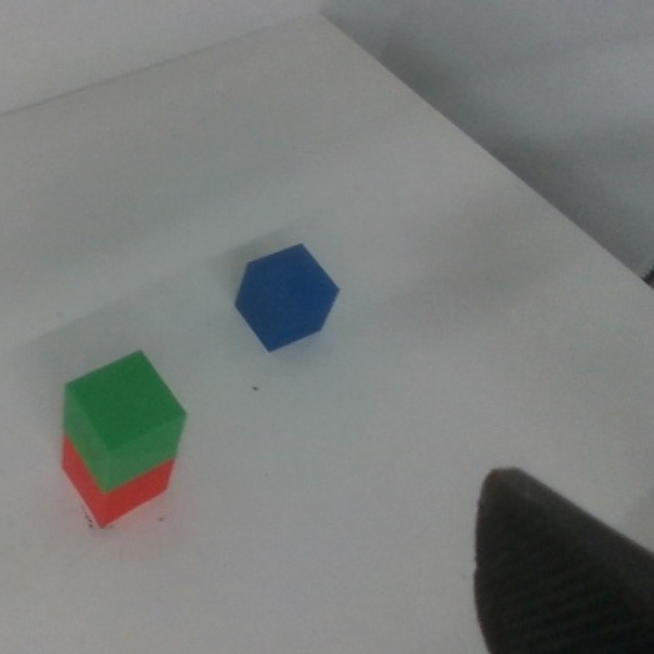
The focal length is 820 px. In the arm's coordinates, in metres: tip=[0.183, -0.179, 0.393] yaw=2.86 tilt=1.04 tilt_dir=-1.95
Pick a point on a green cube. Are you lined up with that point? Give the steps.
Green cube: pixel (122, 409)
Going straight down, the gripper lands: below the image
Error right in the image ~ -0.004 m
Error up in the image ~ 0.188 m
Image right, in the arm's axes = (cos(yaw), sin(yaw)) = (cos(2.86), sin(2.86)) = (-0.961, 0.278)
Image up, in the arm's axes = (-sin(yaw), cos(yaw)) = (-0.278, -0.961)
Move = error right * image right + error up * image up = -0.004 * (-0.961, 0.278) + 0.188 * (-0.278, -0.961) = (-0.048, -0.182) m
Target = tip + move = (0.183, -0.179) + (-0.048, -0.182) = (0.135, -0.361) m
Length of the move = sqrt((-0.048)**2 + (-0.182)**2) = 0.188 m
Lined up (within 0.02 m)? 0.188 >= 0.02, so no
